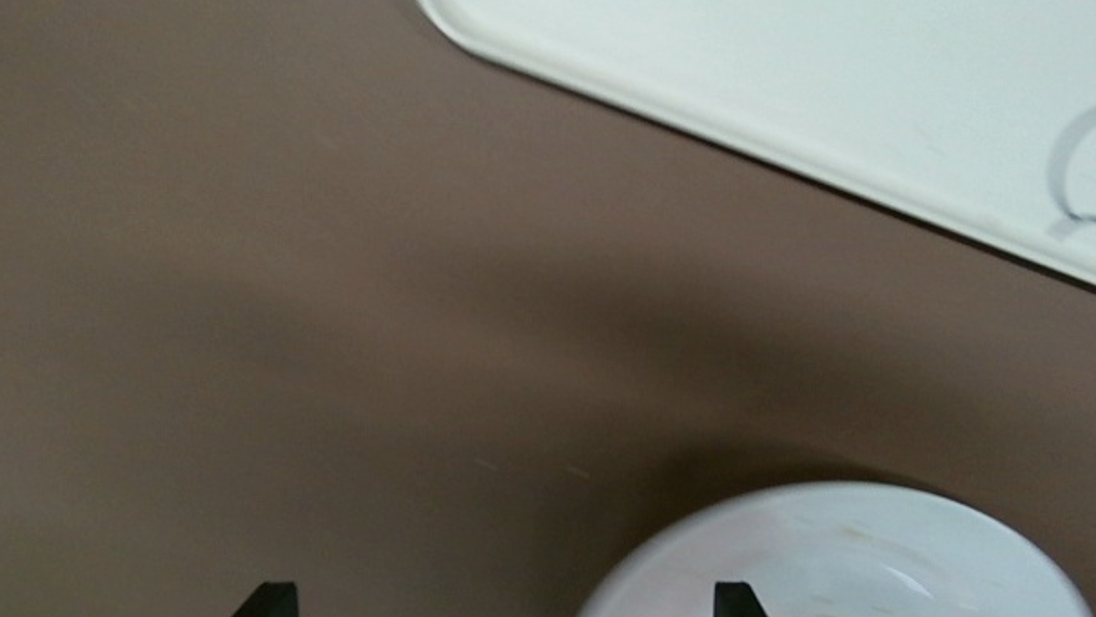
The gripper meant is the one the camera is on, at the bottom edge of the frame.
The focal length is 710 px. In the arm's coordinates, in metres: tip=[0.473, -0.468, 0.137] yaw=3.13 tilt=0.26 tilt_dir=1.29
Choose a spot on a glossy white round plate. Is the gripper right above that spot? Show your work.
Glossy white round plate: pixel (891, 585)
Spot straight below the gripper: (551, 365)
Offset right in the picture: about 0.146 m
Offset up in the picture: about -0.091 m
Picture right, in the arm's axes = (cos(yaw), sin(yaw)) = (cos(3.13), sin(3.13)) = (-1.000, 0.012)
Picture up, in the arm's axes = (-sin(yaw), cos(yaw)) = (-0.012, -1.000)
Move = offset right * picture right + offset up * picture up = 0.146 * (-1.000, 0.012) + (-0.091) * (-0.012, -1.000) = (-0.145, 0.093) m
New position = tip + move = (0.473, -0.468) + (-0.145, 0.093) = (0.328, -0.375) m
Distance to move = sqrt((-0.145)^2 + 0.093^2) = 0.172 m
Lined up (within 0.02 m)? 0.172 >= 0.02, so no
